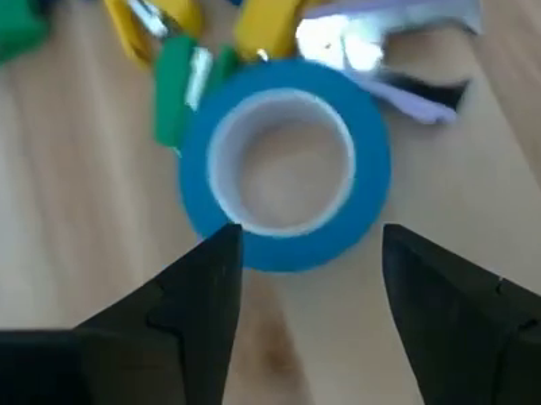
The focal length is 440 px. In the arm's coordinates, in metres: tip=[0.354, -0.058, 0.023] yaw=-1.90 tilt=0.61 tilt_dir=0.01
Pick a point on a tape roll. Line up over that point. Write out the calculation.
Tape roll: pixel (282, 92)
Going straight down, the gripper lands at: (320, 243)
Gap right in the image ≈ -0.009 m
Gap up in the image ≈ 0.043 m
Image right, in the arm's axes = (cos(yaw), sin(yaw)) = (cos(-1.90), sin(-1.90)) = (-0.323, -0.946)
Image up, in the arm's axes = (-sin(yaw), cos(yaw)) = (0.946, -0.323)
Move = gap right × image right + gap up × image up = -0.009 × (-0.323, -0.946) + 0.043 × (0.946, -0.323) = (0.044, -0.005) m
Target = tip + move = (0.354, -0.058) + (0.044, -0.005) = (0.398, -0.063) m
Length of the move = √(0.044² + (-0.005)²) = 0.044 m
Lined up before the move (within 0.02 m)? 0.044 ≥ 0.02, so no
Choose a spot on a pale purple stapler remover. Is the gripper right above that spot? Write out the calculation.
Pale purple stapler remover: pixel (346, 27)
Going straight down, the gripper lands at: (320, 243)
Gap right in the image ≈ 0.009 m
Gap up in the image ≈ 0.067 m
Image right, in the arm's axes = (cos(yaw), sin(yaw)) = (cos(-1.90), sin(-1.90)) = (-0.323, -0.946)
Image up, in the arm's axes = (-sin(yaw), cos(yaw)) = (0.946, -0.323)
Move = gap right × image right + gap up × image up = 0.009 × (-0.323, -0.946) + 0.067 × (0.946, -0.323) = (0.060, -0.030) m
Target = tip + move = (0.354, -0.058) + (0.060, -0.030) = (0.414, -0.088) m
Length of the move = √(0.060² + (-0.030)²) = 0.067 m
Lined up (within 0.02 m)? 0.067 ≥ 0.02, so no
